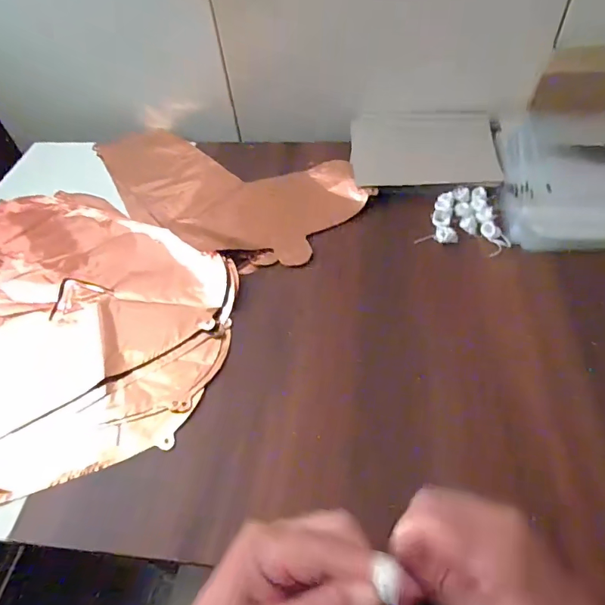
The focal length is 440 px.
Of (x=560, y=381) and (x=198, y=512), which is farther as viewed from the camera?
(x=560, y=381)

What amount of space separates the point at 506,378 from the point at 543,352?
48 millimetres

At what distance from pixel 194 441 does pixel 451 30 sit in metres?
0.601

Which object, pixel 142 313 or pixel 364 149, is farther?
pixel 364 149

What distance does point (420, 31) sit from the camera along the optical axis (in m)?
0.586

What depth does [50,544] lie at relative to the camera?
0.345 meters

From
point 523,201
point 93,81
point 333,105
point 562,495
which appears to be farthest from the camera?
point 93,81

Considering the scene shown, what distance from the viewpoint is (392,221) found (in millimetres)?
526

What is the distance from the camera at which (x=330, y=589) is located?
0.200 metres

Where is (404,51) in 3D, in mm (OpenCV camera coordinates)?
(142, -349, 601)

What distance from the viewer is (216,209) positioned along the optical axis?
58.7 cm

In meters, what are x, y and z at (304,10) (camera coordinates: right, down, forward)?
(0.003, -0.392, 0.582)

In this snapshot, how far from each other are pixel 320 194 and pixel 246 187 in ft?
0.358

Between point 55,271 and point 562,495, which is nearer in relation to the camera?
point 562,495

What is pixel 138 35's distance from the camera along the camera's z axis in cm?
108.3

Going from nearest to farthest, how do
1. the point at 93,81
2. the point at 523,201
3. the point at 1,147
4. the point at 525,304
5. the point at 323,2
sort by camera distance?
the point at 525,304
the point at 523,201
the point at 323,2
the point at 1,147
the point at 93,81

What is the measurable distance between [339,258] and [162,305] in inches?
8.03

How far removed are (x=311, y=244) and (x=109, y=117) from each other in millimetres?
847

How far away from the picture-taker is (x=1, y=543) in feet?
1.118

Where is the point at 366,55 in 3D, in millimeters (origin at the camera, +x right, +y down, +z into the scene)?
(90, -347, 609)

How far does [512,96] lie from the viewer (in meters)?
0.590

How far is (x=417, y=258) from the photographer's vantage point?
0.497m

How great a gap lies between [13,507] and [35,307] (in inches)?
8.21
